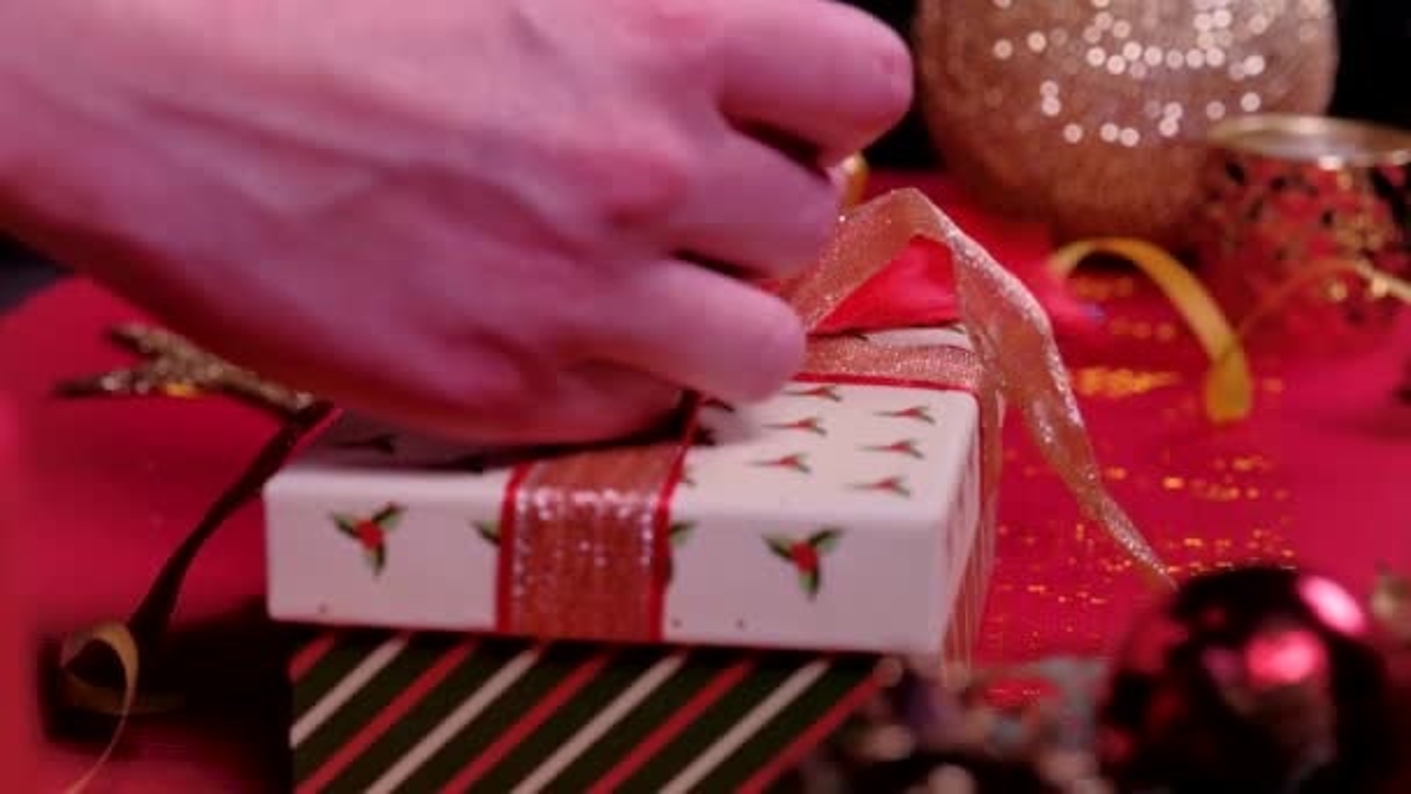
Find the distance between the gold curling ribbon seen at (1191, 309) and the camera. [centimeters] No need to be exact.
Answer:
About 71 centimeters.
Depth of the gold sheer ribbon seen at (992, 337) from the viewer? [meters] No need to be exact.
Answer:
0.55 meters from the camera.
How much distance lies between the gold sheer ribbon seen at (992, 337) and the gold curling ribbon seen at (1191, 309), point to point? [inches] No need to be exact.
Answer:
It comes to 7 inches.
